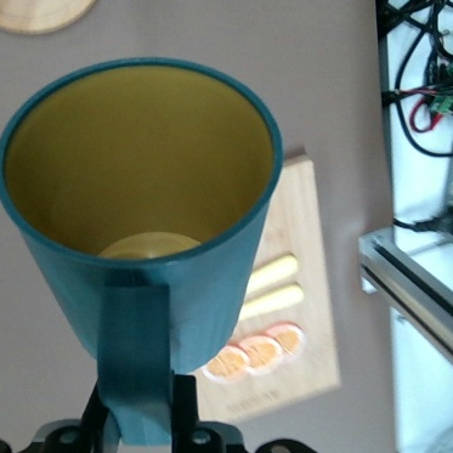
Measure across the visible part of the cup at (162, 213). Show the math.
Physical size ≈ 10.2 cm
Opposite edges: (93, 65), (223, 345)
Size in the image = √((223 - 93)² + (345 - 65)²) = 309 px
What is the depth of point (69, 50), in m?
0.40
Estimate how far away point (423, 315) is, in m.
0.45
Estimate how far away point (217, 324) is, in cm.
14.9
